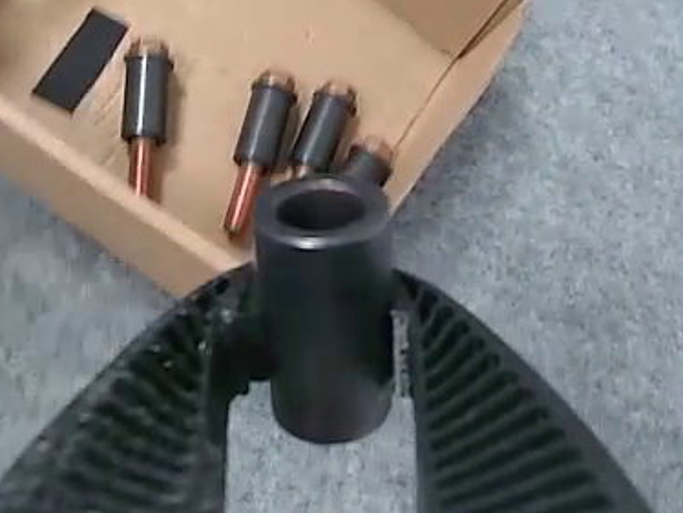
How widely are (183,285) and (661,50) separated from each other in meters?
0.292

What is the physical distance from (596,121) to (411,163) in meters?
0.132

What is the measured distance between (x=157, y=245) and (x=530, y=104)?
21.0cm

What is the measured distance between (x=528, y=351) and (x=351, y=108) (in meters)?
0.133

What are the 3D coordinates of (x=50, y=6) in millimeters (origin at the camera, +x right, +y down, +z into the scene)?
(-121, -104, 343)

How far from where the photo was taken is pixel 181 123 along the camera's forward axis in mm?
344

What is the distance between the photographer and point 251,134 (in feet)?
1.095

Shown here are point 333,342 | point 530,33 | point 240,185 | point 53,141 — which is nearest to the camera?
point 333,342

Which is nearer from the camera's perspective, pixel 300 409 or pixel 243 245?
pixel 300 409

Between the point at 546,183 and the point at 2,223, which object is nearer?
the point at 2,223

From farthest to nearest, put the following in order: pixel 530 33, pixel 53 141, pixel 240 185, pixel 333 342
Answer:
pixel 530 33 → pixel 240 185 → pixel 53 141 → pixel 333 342

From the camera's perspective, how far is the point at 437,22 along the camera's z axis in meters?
0.376

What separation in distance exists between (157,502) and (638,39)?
410mm

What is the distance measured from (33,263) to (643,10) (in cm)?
33.4

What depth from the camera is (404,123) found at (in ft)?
1.217

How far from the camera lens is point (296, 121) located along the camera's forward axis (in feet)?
1.174

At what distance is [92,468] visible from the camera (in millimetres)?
95

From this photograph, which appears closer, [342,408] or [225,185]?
[342,408]

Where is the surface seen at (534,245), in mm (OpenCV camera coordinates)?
(90, -5, 384)

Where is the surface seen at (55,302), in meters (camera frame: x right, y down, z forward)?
(-0.106, 0.017, 0.317)

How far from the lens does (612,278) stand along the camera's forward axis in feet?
1.290

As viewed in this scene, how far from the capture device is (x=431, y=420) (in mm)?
105

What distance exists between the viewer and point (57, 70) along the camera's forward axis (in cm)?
33.6
